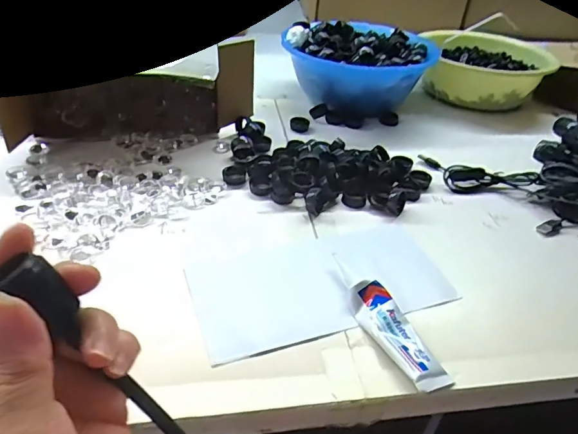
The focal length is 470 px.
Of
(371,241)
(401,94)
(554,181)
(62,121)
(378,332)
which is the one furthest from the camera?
(401,94)

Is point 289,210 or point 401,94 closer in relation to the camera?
point 289,210

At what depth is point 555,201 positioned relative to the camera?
0.548 metres

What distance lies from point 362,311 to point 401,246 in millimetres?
117

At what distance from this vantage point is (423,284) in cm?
46.1

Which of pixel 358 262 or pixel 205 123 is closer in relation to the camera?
pixel 358 262

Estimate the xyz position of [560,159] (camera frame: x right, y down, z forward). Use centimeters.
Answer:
(34.1, -7.2, 59.0)

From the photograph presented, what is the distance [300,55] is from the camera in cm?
71.7

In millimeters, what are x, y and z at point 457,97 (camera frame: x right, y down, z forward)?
(282, -199, 784)

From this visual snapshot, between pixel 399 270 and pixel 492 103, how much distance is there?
45.3 cm

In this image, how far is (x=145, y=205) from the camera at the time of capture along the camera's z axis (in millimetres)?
508

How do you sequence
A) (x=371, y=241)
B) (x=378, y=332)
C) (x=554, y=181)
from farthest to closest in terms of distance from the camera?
(x=554, y=181)
(x=371, y=241)
(x=378, y=332)

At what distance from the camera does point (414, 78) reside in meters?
0.701

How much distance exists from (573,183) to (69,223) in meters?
0.559

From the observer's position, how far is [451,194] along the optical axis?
57.5 cm

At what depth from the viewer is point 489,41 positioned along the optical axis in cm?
88.5

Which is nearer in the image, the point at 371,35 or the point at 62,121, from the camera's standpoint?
the point at 62,121

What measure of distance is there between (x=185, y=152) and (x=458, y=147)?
39.4cm

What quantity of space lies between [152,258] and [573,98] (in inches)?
30.24

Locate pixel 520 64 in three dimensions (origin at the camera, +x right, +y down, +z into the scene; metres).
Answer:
(0.407, -0.267, 0.826)

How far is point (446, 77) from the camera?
0.781 m

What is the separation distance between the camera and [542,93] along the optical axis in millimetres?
899

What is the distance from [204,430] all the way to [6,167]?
16.10 inches
